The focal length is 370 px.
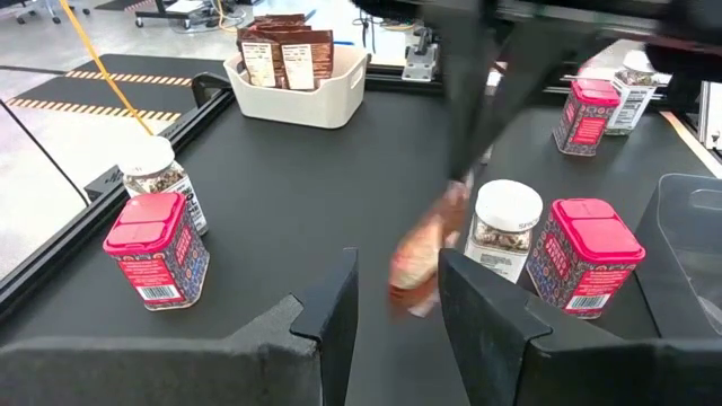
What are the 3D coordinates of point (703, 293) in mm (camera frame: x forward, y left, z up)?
(323, -303, -78)

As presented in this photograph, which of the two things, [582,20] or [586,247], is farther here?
[586,247]

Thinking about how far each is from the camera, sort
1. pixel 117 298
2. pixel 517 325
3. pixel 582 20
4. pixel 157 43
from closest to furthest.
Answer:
pixel 517 325 → pixel 582 20 → pixel 117 298 → pixel 157 43

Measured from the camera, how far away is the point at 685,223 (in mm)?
341

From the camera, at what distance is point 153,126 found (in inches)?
91.08

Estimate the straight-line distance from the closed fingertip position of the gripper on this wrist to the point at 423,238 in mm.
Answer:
79

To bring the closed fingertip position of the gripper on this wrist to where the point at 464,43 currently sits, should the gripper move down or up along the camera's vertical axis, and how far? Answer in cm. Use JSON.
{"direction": "up", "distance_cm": 9.0}

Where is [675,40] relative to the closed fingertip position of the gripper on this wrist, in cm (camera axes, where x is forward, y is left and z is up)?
(2.6, -10.6, 8.1)

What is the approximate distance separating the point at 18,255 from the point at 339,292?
6.716ft

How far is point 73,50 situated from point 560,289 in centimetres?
451.7

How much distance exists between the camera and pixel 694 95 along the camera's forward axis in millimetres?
563

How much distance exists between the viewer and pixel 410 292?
0.189 metres

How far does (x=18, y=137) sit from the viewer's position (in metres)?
2.239

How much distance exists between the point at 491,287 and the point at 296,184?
39.2 centimetres

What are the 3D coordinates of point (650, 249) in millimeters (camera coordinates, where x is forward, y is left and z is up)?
(316, -250, -37)

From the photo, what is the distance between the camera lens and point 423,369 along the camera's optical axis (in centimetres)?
27.7

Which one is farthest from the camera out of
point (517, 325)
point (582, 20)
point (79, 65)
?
point (79, 65)

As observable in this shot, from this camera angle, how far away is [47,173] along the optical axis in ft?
6.429

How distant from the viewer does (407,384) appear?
0.269 meters

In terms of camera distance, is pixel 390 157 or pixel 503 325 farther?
pixel 390 157

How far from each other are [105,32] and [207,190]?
15.121ft

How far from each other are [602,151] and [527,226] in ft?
1.119

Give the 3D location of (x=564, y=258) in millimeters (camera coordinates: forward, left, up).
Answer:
(282, -156, -40)

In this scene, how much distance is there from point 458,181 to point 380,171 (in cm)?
29.1

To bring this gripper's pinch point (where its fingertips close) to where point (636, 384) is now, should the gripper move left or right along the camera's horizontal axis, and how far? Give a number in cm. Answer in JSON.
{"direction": "right", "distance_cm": 1.8}

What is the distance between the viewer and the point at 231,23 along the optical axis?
13.219 feet
